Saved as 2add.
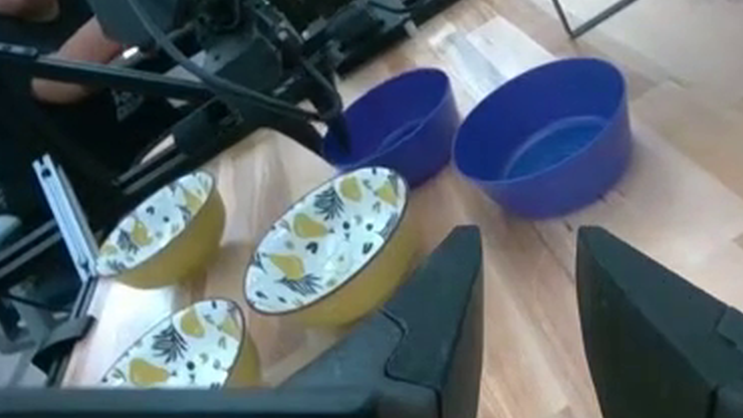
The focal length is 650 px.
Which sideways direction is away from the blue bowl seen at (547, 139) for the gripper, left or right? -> left
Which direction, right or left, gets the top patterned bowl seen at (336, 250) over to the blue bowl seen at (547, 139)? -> right
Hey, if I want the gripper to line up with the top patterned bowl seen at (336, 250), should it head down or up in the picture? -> down
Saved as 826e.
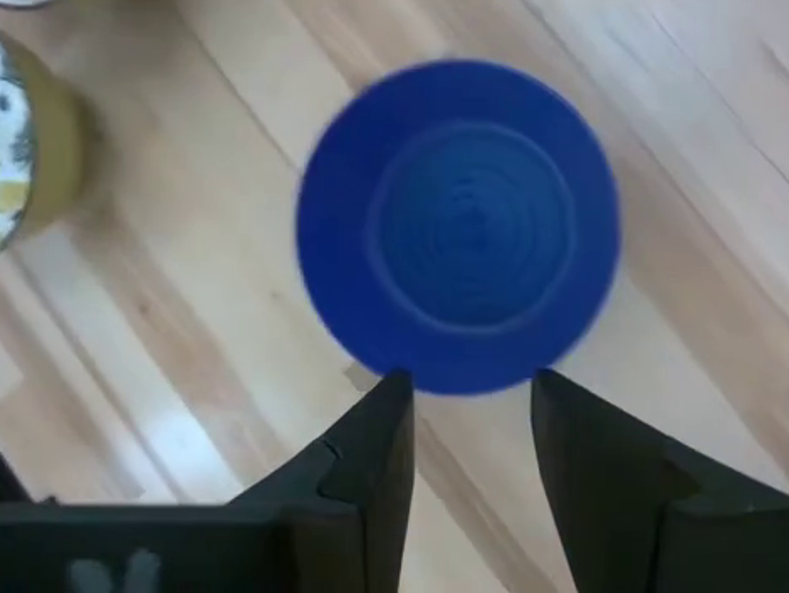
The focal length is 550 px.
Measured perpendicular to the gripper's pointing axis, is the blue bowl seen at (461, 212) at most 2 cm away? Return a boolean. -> true
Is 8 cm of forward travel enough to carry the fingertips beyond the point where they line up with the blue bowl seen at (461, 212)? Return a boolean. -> false
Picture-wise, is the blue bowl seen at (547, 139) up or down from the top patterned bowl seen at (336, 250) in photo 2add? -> up
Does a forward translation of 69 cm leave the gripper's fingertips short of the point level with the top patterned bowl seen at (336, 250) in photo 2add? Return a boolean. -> false
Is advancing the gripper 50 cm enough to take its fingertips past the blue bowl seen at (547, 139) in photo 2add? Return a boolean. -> true
